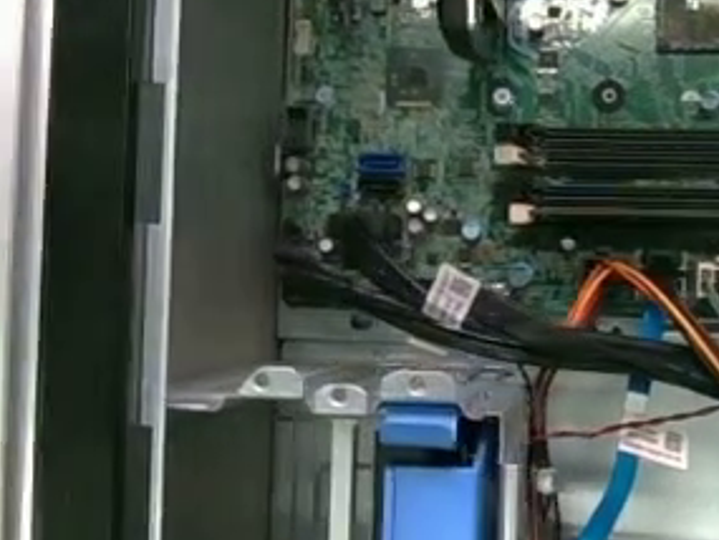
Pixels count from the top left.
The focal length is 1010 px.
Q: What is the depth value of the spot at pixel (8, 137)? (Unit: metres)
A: 0.429
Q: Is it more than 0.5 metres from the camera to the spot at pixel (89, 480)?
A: no
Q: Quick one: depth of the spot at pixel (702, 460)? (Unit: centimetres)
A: 36.2
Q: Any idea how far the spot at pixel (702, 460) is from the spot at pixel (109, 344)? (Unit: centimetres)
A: 23.3
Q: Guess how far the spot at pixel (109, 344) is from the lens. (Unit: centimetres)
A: 22.5
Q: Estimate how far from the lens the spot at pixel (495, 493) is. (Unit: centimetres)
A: 23.4
